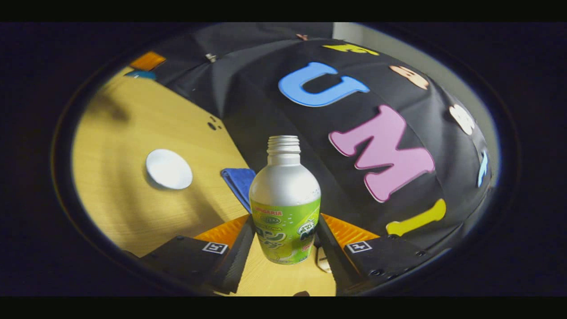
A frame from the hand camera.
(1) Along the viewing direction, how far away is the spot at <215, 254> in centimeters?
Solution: 5.3 centimeters
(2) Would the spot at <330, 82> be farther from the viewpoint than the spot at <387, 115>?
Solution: yes
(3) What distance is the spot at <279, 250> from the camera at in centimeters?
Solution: 10.5 centimeters
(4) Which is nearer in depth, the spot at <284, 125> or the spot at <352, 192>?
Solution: the spot at <352, 192>
